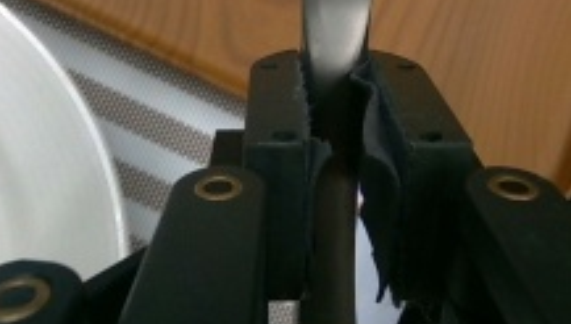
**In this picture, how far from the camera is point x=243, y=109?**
22.2 centimetres

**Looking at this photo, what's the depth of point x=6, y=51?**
17.9 centimetres

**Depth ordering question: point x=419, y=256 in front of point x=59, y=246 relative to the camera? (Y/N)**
Y

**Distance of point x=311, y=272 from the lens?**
9.4 centimetres

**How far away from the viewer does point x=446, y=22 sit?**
23.6 centimetres

